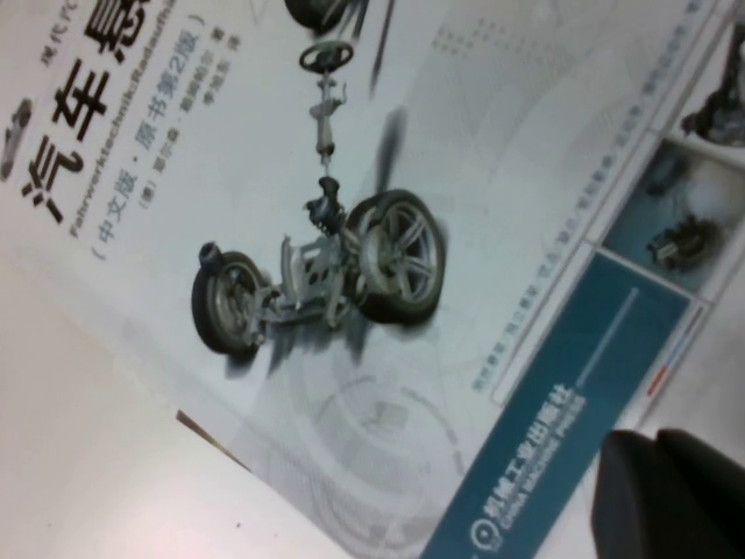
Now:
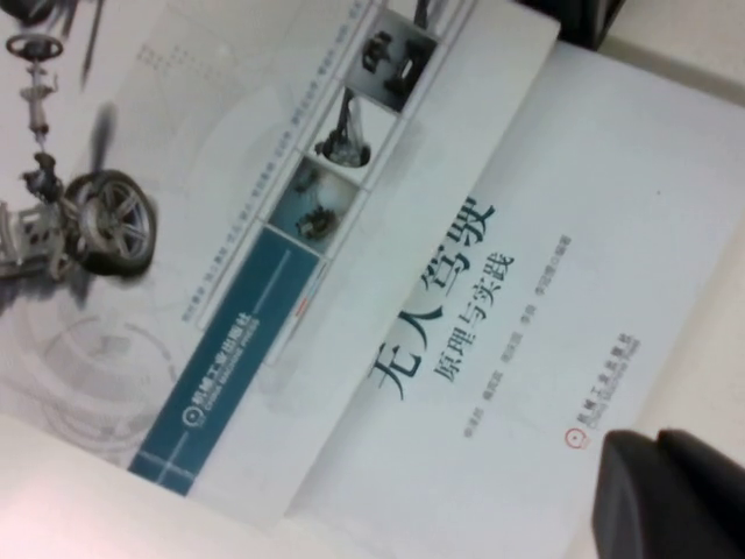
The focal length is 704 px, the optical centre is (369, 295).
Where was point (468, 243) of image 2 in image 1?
out of view
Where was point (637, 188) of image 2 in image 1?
out of view
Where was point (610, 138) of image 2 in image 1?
out of view
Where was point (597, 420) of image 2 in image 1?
out of view
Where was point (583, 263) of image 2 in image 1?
out of view
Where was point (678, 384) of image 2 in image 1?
out of view
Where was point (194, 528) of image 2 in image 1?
out of view
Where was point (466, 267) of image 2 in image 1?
out of view
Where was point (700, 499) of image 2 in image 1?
on the gripper
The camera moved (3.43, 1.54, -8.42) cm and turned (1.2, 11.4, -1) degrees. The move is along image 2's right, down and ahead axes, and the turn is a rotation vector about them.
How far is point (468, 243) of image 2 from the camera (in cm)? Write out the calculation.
In image 1: out of view, so can't triangulate
Estimated depth: about 24.7 cm
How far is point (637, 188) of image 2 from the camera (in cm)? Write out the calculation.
In image 1: out of view, so can't triangulate
Estimated depth: about 23.4 cm
